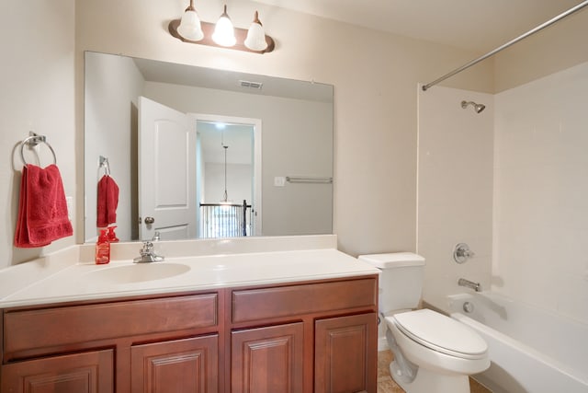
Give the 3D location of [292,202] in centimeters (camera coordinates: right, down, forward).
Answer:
(-1, 4, 173)

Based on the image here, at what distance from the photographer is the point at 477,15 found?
1.73 meters

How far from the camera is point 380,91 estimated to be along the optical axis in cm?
188

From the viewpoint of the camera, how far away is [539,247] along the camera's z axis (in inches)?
74.2

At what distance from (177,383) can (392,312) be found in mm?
1313

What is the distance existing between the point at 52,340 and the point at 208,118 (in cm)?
126

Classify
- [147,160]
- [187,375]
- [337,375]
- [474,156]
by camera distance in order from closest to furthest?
[187,375]
[337,375]
[147,160]
[474,156]

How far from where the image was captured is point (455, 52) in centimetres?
209

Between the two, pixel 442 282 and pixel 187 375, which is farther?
pixel 442 282

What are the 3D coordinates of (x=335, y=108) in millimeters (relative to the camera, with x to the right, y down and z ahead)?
(301, -635, 1774)

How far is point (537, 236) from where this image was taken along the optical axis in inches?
75.0

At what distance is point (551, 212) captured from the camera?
5.95 feet

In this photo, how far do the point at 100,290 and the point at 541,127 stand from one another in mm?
2938

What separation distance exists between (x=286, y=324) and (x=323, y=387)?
0.38m

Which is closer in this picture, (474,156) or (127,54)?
(127,54)

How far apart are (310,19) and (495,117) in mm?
1821

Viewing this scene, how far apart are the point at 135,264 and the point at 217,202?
555 millimetres

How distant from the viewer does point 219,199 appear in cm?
161

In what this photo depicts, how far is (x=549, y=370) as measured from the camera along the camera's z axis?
4.03 feet

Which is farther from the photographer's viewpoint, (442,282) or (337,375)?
(442,282)

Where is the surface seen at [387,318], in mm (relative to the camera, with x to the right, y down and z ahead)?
(599, 785, 1583)

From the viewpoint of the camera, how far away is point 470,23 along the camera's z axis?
181 centimetres

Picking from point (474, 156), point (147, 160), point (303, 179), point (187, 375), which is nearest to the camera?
point (187, 375)
